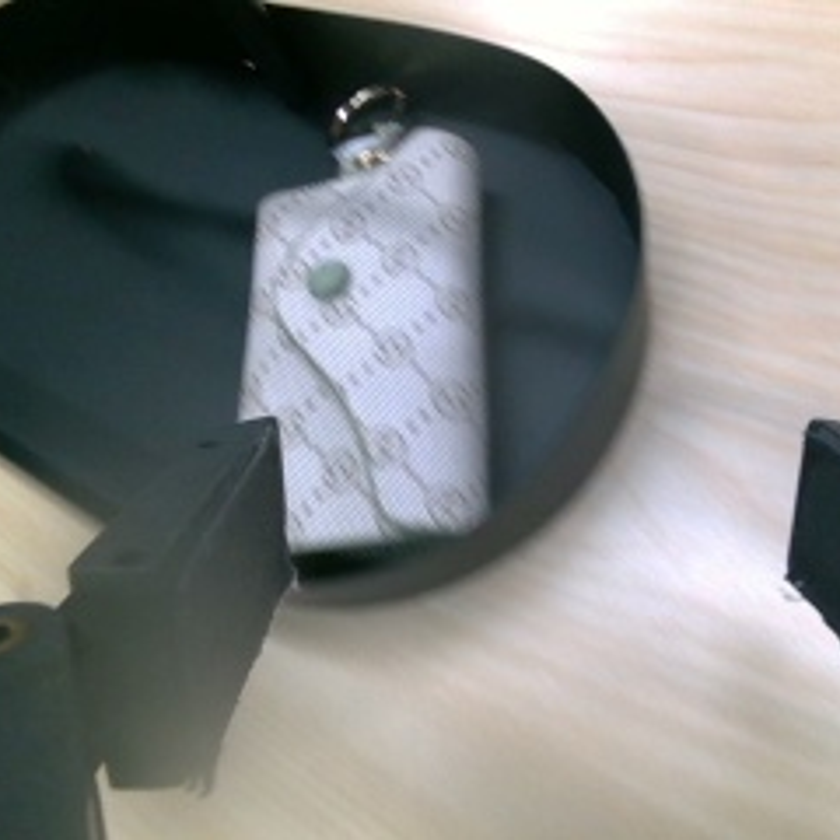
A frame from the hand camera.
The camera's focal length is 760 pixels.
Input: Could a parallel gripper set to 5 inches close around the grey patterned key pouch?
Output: yep
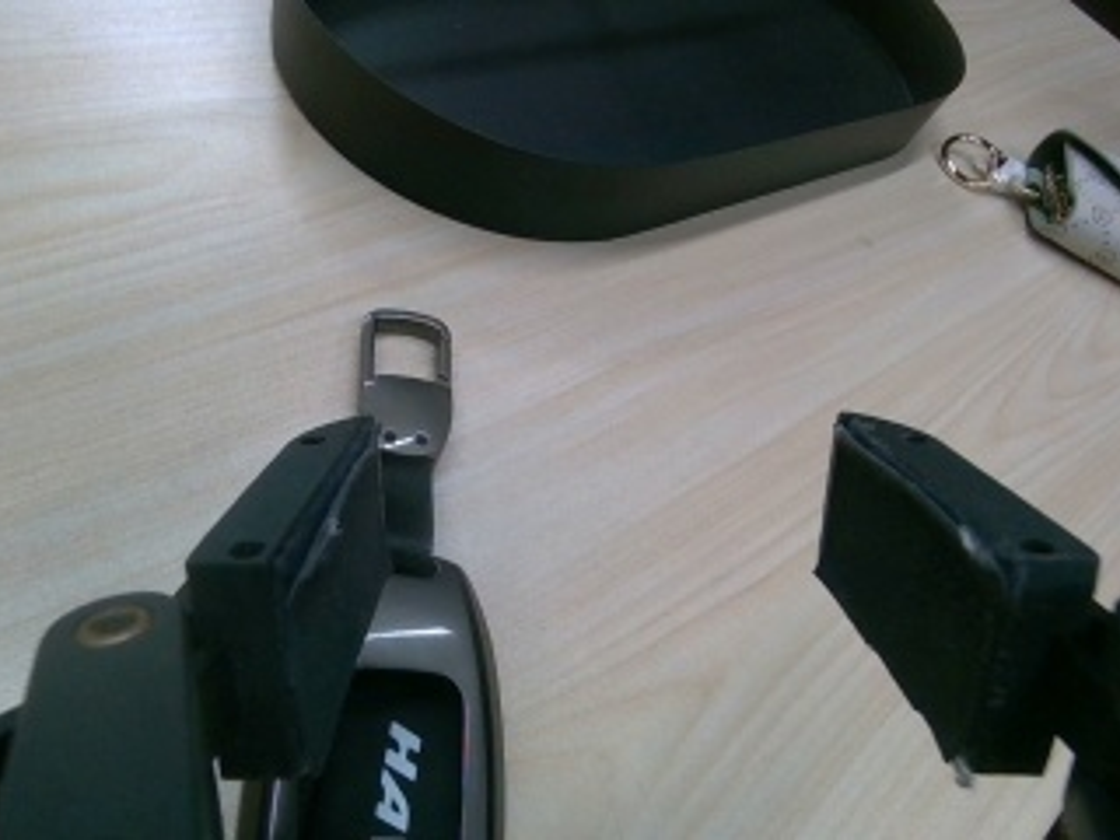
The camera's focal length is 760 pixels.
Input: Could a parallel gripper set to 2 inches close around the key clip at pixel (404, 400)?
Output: yep
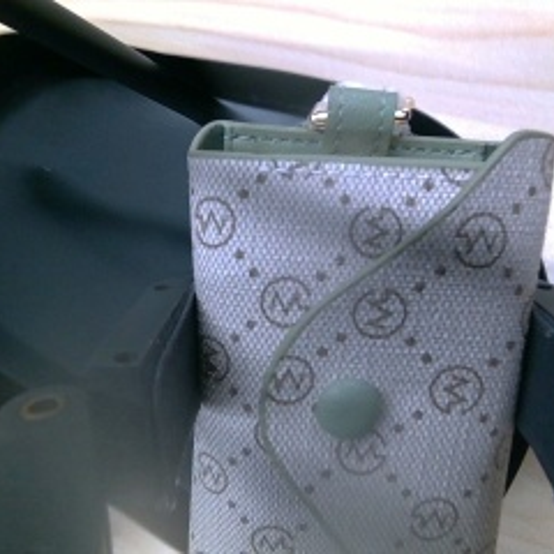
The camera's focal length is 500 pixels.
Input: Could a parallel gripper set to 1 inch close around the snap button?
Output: yep
